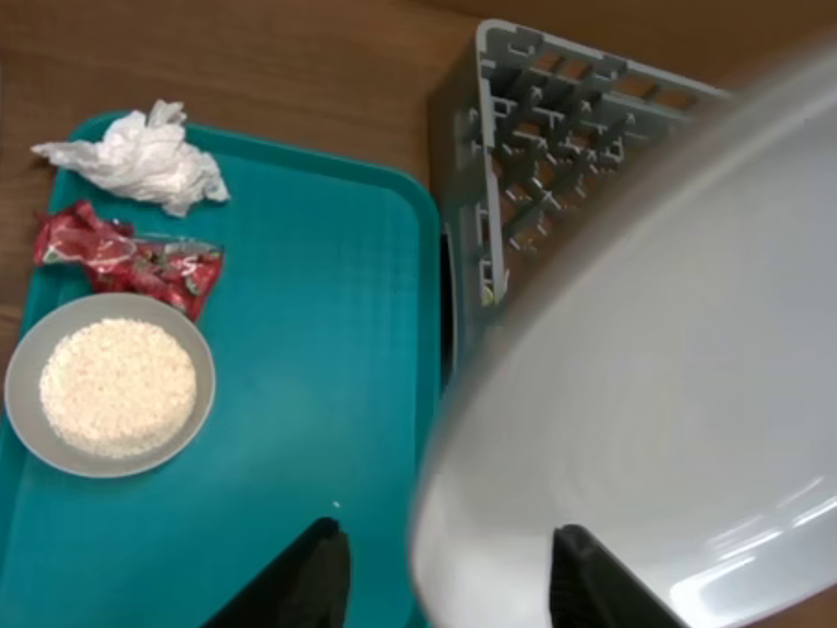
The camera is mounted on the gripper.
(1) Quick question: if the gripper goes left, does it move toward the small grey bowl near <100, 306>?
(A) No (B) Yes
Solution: (B) Yes
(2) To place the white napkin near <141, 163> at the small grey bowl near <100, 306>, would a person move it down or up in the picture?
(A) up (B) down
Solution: (B) down
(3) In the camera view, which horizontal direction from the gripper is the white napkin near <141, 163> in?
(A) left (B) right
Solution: (A) left
